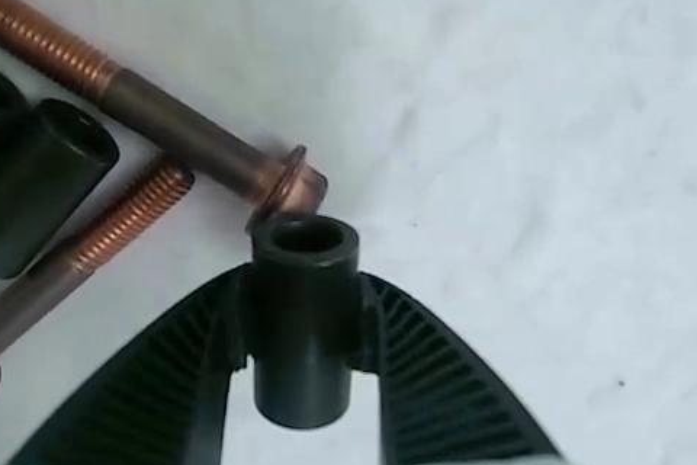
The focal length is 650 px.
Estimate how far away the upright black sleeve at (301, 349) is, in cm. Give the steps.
Real span ≈ 4.0 cm
Edge pixels: (294, 427), (314, 216)
Span in the image = √((314 - 294)² + (427 - 216)²) = 212 px
Distance from the camera = focal length · real span / span in the image = 650 · 4.0 / 212 = 12.3 cm
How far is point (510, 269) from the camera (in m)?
0.147
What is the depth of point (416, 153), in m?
0.137
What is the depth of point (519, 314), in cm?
15.1
